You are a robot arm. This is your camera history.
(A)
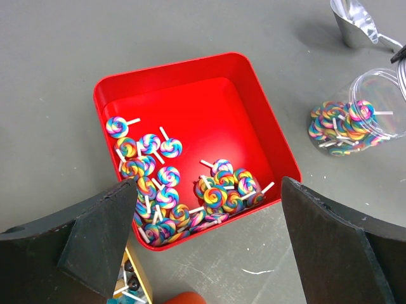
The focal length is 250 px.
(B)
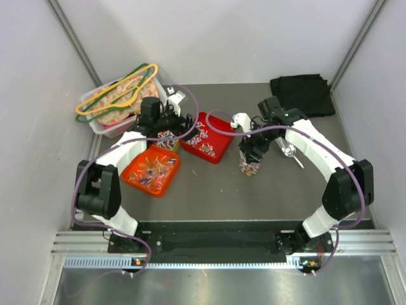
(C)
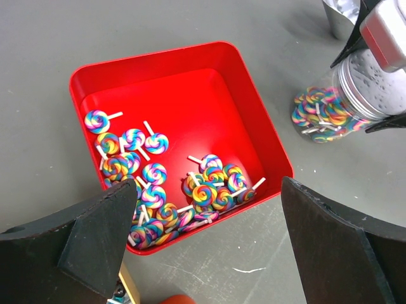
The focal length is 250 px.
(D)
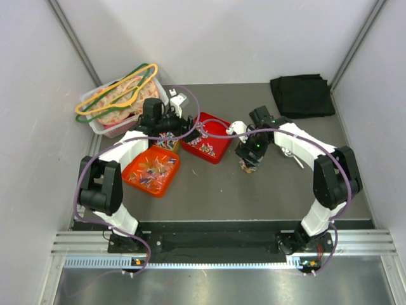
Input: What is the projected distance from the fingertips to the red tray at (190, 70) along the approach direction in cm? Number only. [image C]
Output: 20.6
